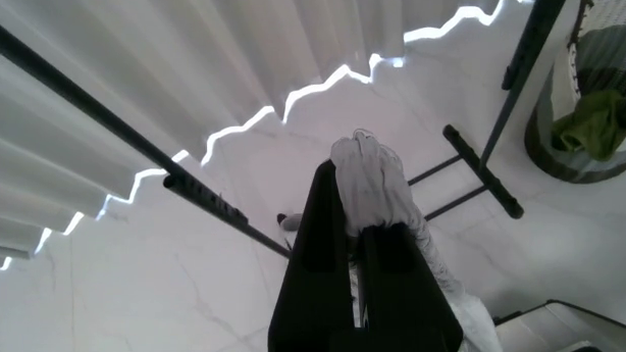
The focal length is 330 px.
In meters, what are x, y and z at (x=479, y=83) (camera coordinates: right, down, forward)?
(0.679, -0.376, 1.318)

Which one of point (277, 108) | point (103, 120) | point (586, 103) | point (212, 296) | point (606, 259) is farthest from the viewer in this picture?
point (277, 108)

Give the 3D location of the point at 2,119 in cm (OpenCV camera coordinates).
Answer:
(-100.4, -18.2, 106.1)

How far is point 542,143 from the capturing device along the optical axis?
1002 millimetres

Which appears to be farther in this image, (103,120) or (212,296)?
(212,296)

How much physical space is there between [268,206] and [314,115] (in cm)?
45.1

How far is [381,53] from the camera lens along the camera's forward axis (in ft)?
4.751

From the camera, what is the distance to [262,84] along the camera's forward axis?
4.307 feet

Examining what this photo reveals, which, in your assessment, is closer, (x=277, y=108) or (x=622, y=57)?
(x=622, y=57)

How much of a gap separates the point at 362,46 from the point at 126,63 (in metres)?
0.861

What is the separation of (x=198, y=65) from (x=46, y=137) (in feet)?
1.996

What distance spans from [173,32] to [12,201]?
3.237 feet

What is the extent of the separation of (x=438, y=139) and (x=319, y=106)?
1.739 feet

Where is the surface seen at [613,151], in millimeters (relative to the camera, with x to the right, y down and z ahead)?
(639, -52, 682)

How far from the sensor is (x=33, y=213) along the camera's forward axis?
1406 mm

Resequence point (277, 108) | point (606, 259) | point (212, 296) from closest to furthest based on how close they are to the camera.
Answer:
1. point (606, 259)
2. point (212, 296)
3. point (277, 108)

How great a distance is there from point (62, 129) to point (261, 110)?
75.9 centimetres

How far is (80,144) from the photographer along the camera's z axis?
1.288 metres

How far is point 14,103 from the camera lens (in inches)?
41.45

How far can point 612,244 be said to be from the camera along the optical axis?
3.191 feet

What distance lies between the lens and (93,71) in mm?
1014

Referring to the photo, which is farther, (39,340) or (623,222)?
(39,340)

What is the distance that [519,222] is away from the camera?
3.487 feet
